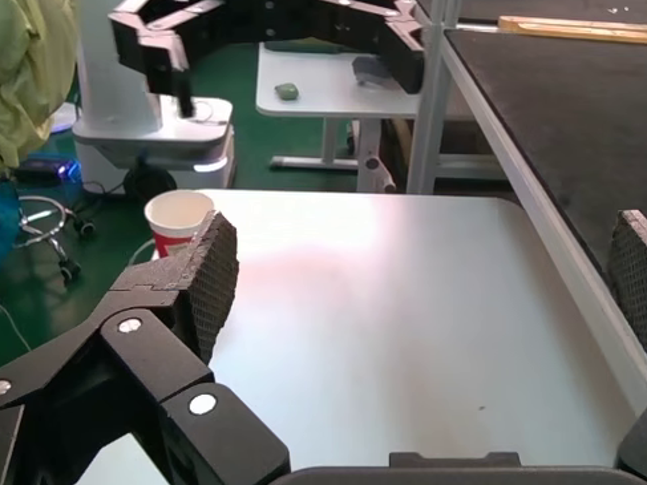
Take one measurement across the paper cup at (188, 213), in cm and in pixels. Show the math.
Actual span ≈ 7.9 cm
Endpoints: (151, 230), (212, 204)
Span in the image = √((212 − 151)² + (230 − 204)²) = 66 px
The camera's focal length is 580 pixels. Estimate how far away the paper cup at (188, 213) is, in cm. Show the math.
Depth = focal length × actual span ÷ span in the image = 580 × 7.9 ÷ 66 = 69.4 cm
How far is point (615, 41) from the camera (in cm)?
107.5
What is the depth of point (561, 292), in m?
0.775
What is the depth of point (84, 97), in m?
2.048
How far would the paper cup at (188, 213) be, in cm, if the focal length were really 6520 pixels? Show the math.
Depth = focal length × actual span ÷ span in the image = 6520 × 7.9 ÷ 66 = 780.4 cm
